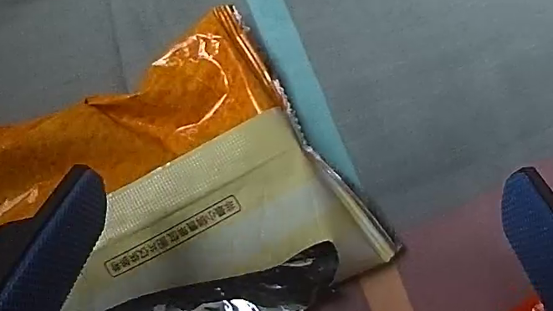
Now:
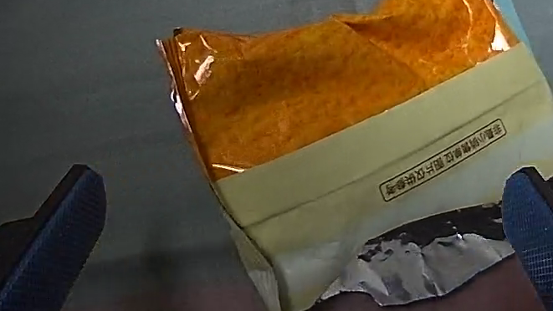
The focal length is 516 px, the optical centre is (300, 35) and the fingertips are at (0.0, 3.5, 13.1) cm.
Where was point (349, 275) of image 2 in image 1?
out of view
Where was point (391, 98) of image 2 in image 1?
[133, 176]
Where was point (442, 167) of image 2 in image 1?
[167, 246]
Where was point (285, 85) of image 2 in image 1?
[35, 170]
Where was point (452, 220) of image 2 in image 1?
[194, 292]
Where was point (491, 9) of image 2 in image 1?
[249, 73]
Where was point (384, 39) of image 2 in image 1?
[137, 117]
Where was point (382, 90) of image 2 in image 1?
[128, 168]
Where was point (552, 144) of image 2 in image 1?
[301, 216]
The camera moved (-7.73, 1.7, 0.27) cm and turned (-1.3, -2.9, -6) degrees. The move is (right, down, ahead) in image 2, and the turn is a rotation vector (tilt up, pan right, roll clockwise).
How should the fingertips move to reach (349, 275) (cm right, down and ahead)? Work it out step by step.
In image 1: out of view, so can't triangulate
Estimated depth ≈ 14.1 cm
Right of the camera ≈ 1.4 cm
Down from the camera ≈ 7.1 cm
Offset = (right, down, depth) − fingertips = (1.4, 7.1, 14.1) − (0.0, 3.5, 13.1) = (1.4, 3.6, 1.0) cm
Between the fingers? no
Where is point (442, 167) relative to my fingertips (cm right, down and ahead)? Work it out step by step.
In image 1: (167, 246)
Lens distortion: too large to triangulate
Estimated depth ≈ 13.6 cm
Right of the camera ≈ 3.9 cm
Down from the camera ≈ 3.7 cm
Offset = (right, down, depth) − fingertips = (3.9, 3.7, 13.6) − (0.0, 3.5, 13.1) = (3.9, 0.2, 0.5) cm
Between the fingers? maybe
